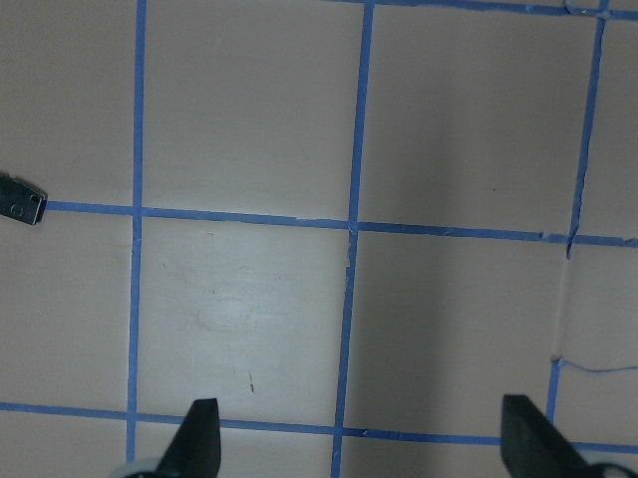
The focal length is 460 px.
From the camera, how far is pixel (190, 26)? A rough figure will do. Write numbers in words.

forty-nine centimetres

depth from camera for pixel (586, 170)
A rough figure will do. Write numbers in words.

fifty centimetres

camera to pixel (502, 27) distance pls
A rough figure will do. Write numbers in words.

forty-nine centimetres

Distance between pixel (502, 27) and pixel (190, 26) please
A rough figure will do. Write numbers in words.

thirty-three centimetres

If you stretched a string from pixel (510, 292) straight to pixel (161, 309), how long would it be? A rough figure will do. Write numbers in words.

thirty-nine centimetres

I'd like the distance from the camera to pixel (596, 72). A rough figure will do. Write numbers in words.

forty-nine centimetres

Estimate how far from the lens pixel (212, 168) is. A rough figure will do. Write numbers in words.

fifty-one centimetres

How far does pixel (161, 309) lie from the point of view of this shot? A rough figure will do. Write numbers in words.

fifty-three centimetres

